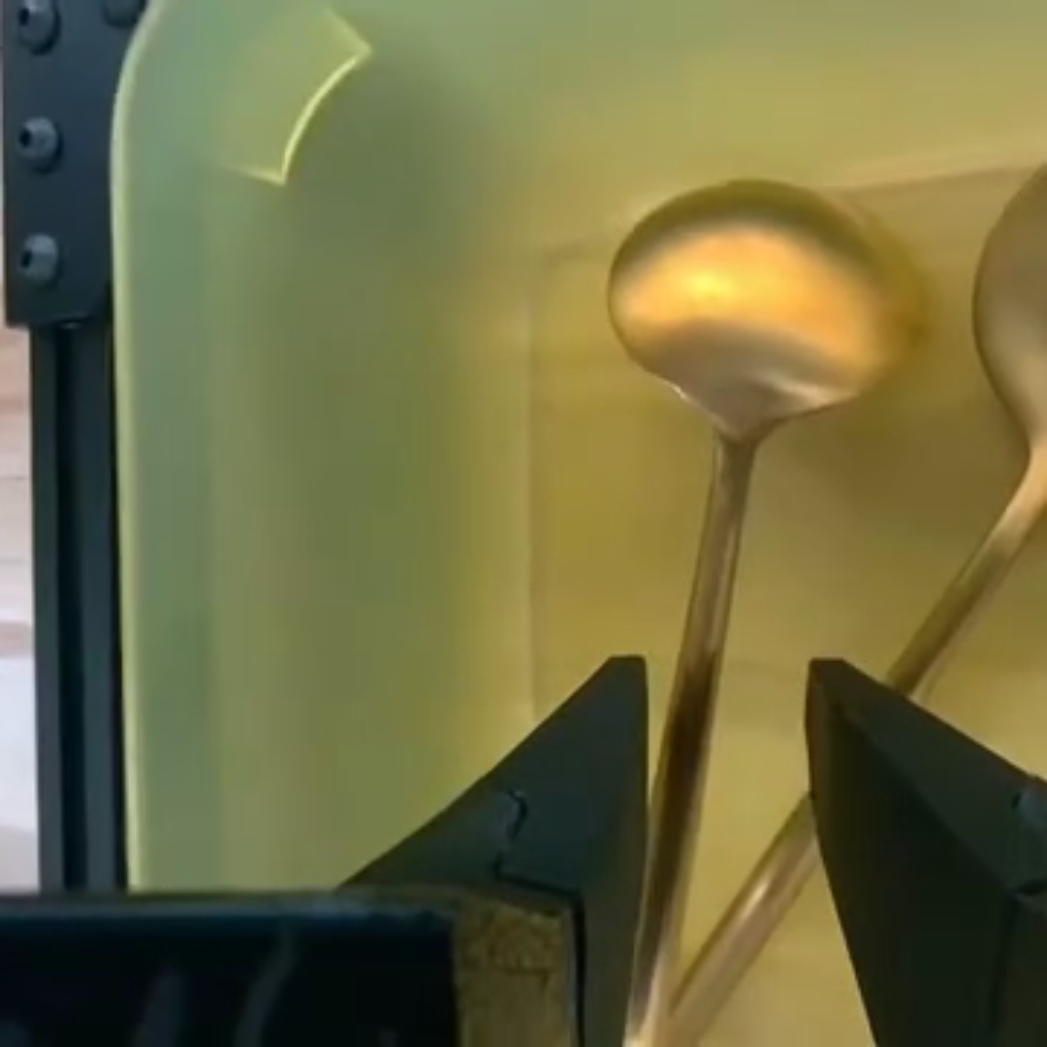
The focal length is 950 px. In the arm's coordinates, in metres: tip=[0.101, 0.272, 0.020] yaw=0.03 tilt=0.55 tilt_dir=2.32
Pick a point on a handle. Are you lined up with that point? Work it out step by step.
Handle: pixel (713, 577)
Going straight down, the gripper lands at: (780, 676)
Offset right in the image ≈ -0.009 m
Offset up in the image ≈ 0.014 m
Image right, in the arm's axes = (cos(yaw), sin(yaw)) = (cos(0.03), sin(0.03)) = (1.000, 0.030)
Image up, in the arm's axes = (-sin(yaw), cos(yaw)) = (-0.030, 1.000)
Move = offset right * image right + offset up * image up = -0.009 * (1.000, 0.030) + 0.014 * (-0.030, 1.000) = (-0.009, 0.014) m
Goal = tip + move = (0.101, 0.272) + (-0.009, 0.014) = (0.092, 0.286) m
Length of the move = sqrt((-0.009)^2 + 0.014^2) = 0.017 m
Lined up (within 0.02 m)? 0.017 < 0.02, so yes
